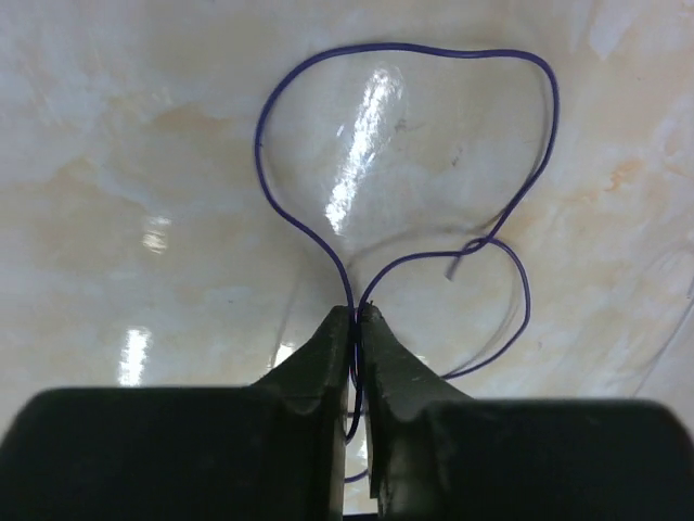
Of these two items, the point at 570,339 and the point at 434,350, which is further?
the point at 570,339

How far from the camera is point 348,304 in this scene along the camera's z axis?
0.507ft

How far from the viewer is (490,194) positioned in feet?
0.488

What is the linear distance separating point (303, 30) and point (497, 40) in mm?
57

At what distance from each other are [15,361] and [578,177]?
20.0 cm

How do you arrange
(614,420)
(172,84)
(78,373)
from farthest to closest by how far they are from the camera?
1. (78,373)
2. (172,84)
3. (614,420)

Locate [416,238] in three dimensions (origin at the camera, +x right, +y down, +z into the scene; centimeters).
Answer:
(2.3, -0.8, 14.9)

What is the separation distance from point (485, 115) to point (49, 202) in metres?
0.128

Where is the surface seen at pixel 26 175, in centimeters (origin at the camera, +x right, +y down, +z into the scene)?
(-8.3, -2.2, 10.6)

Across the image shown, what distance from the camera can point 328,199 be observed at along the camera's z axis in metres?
0.132

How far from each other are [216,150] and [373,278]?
0.069 m

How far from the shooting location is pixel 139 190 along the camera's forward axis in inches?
4.55

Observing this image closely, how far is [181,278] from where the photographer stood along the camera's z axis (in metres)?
0.132

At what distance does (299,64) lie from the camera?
0.364ft

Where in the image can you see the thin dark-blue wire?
[412, 46]

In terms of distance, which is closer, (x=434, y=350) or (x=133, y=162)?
(x=133, y=162)

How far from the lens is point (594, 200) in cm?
16.4

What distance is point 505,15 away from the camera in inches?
4.70
